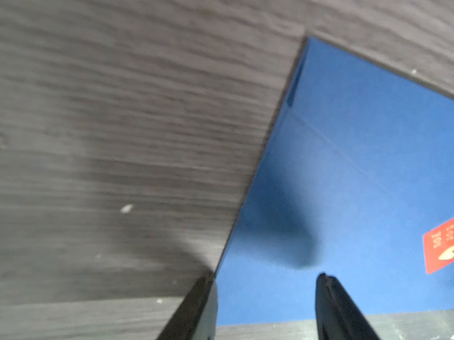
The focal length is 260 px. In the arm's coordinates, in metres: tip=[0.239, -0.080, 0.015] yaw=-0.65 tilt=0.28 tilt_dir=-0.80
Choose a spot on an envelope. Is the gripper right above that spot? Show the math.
Envelope: pixel (378, 200)
Spot straight below the gripper: (257, 282)
Gap right in the image ~ 0.046 m
Gap up in the image ~ 0.029 m
Image right, in the arm's axes = (cos(yaw), sin(yaw)) = (cos(-0.65), sin(-0.65)) = (0.796, -0.605)
Image up, in the arm's axes = (-sin(yaw), cos(yaw)) = (0.605, 0.796)
Move = gap right * image right + gap up * image up = 0.046 * (0.796, -0.605) + 0.029 * (0.605, 0.796) = (0.054, -0.005) m
New position = tip + move = (0.239, -0.080) + (0.054, -0.005) = (0.293, -0.085) m
Distance to move = sqrt(0.054**2 + (-0.005)**2) = 0.054 m
Lined up (within 0.02 m)? 0.054 >= 0.02, so no
